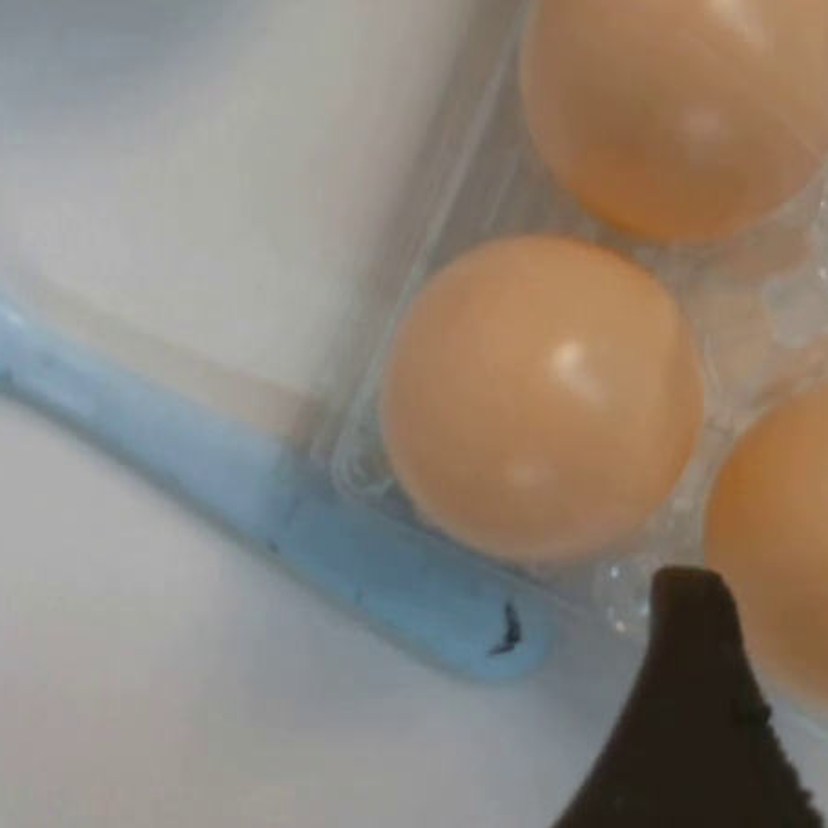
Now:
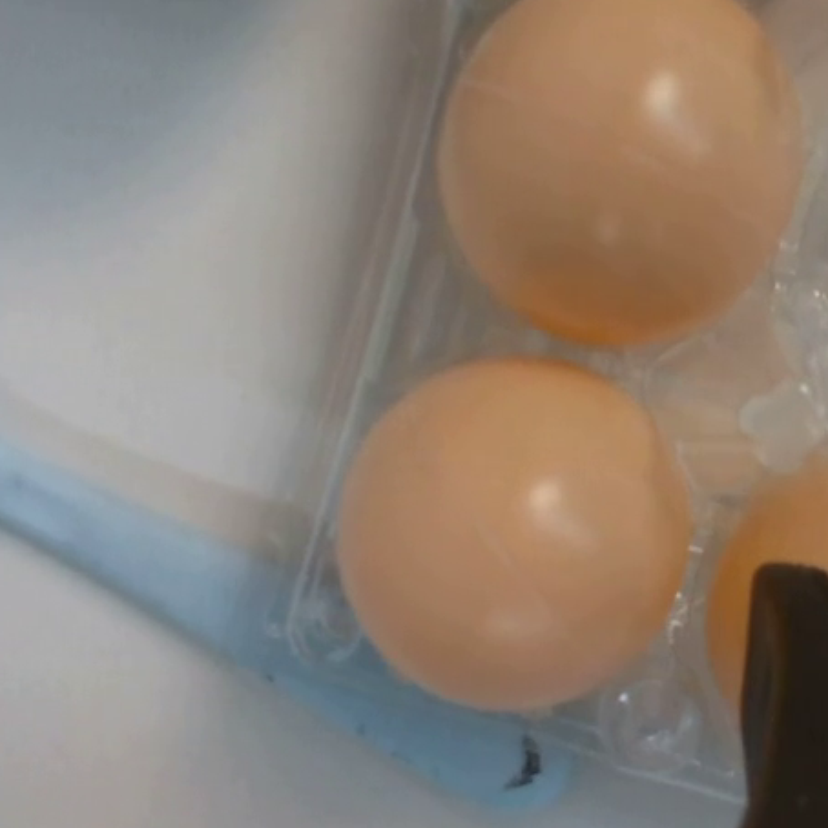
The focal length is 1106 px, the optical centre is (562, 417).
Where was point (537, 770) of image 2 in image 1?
[518, 639]
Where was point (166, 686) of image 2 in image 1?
[179, 555]
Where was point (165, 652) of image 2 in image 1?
[178, 523]
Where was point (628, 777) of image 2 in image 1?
[601, 649]
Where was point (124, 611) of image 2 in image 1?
[142, 485]
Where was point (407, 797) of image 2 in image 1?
[398, 663]
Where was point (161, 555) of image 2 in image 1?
[178, 432]
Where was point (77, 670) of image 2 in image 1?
[96, 538]
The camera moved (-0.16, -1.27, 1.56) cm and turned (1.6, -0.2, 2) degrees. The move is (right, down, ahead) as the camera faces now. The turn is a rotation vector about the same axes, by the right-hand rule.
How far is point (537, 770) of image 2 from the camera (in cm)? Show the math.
In image 1: (518, 639)
Lens distortion: small
With the camera's turn undone = (518, 639) rotated by (-1.6, 0.2, -2) degrees = (530, 673)
Shift in y = 673 - 770 = -97 px
Pixels from centre = 673 - 417 = 256 px
Depth = (focal length * move down - pixels from centre * move ahead) / shift = (1106 * (-1.27) - 256 * 1.56) / (-97) = (-1404.62 - 399.36) / (-97) = -1803.98 / (-97) = 18.6 cm
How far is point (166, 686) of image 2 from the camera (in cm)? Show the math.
In image 1: (179, 555)
Lens distortion: small
With the camera's turn undone = (179, 555) rotated by (-1.6, 0.2, -2) degrees = (187, 600)
Shift in y = 600 - 686 = -86 px
Pixels from centre = 600 - 417 = 183 px
Depth = (focal length * move down - pixels from centre * move ahead) / shift = (1106 * (-1.27) - 183 * 1.56) / (-86) = (-1404.62 - 285.48) / (-86) = -1690.1 / (-86) = 19.7 cm
